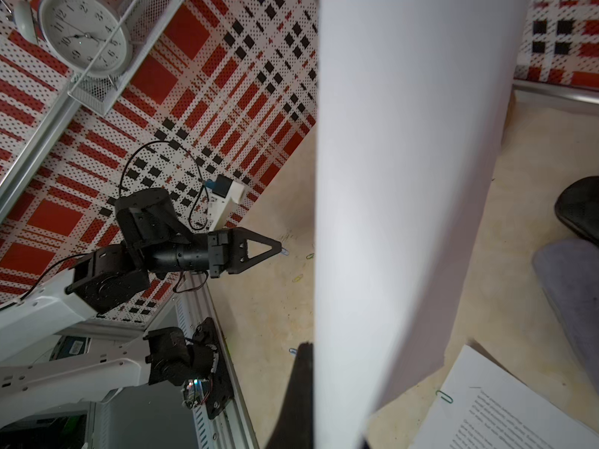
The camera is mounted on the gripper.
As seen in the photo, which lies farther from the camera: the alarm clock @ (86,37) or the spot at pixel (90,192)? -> spot at pixel (90,192)
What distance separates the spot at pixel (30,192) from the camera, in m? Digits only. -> 0.553
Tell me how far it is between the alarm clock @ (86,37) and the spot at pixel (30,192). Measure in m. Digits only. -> 0.335
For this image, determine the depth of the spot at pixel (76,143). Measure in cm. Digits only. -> 54.8
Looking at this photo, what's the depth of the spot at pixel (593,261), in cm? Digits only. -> 25.2
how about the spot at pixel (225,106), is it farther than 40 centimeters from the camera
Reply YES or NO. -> YES
